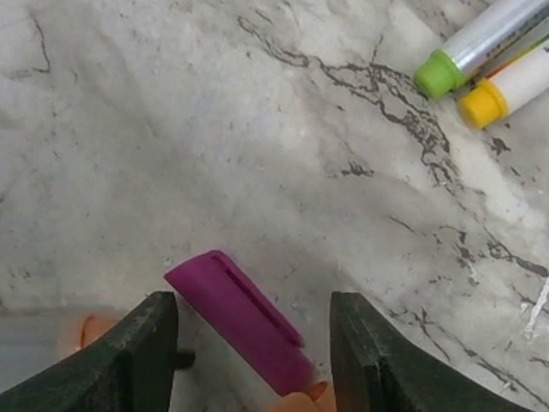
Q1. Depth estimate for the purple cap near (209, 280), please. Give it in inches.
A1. 5.9 in.

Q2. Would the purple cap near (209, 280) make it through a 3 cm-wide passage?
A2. Yes.

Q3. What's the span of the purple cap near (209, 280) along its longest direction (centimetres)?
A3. 4.3 cm.

